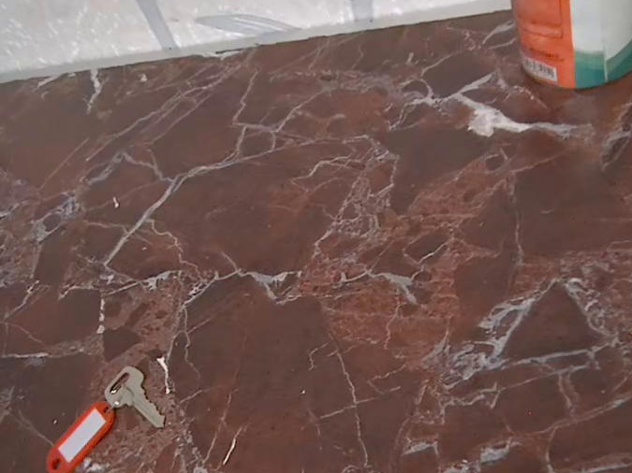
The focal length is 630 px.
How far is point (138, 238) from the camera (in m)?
0.452
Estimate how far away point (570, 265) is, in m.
0.322
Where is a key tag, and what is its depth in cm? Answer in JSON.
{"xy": [78, 441], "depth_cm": 37.1}
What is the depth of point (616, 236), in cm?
32.2
